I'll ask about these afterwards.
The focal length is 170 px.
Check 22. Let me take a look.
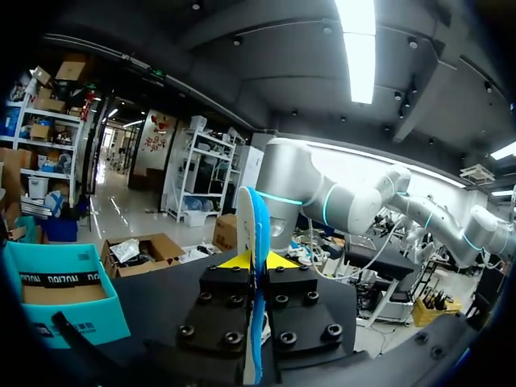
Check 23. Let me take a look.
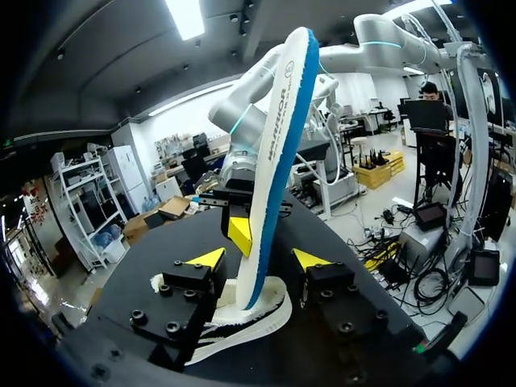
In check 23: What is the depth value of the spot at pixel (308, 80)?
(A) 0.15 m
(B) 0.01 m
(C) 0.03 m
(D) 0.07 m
(D) 0.07 m
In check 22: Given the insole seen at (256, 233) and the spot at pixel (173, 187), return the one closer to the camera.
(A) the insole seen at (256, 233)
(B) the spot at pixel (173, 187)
(A) the insole seen at (256, 233)
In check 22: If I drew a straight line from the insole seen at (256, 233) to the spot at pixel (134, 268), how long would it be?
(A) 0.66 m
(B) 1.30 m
(B) 1.30 m
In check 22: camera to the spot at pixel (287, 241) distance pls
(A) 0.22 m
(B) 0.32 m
(B) 0.32 m
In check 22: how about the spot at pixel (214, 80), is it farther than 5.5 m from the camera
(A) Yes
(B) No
(B) No
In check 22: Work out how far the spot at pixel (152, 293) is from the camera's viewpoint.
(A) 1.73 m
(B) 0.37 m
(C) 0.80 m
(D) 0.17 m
(B) 0.37 m
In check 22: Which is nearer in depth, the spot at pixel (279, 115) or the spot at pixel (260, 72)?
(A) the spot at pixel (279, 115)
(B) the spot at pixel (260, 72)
(B) the spot at pixel (260, 72)
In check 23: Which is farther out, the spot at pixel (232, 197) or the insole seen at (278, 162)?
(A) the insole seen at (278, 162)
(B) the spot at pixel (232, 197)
(B) the spot at pixel (232, 197)
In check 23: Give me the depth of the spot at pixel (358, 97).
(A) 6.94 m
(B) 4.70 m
(B) 4.70 m
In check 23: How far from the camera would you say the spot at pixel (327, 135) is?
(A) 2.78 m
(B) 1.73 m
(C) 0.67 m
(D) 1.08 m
(B) 1.73 m
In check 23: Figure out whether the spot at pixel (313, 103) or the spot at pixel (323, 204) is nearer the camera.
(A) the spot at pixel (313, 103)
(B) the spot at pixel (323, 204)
(A) the spot at pixel (313, 103)
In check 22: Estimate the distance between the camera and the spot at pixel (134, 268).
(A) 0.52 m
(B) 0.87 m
(B) 0.87 m
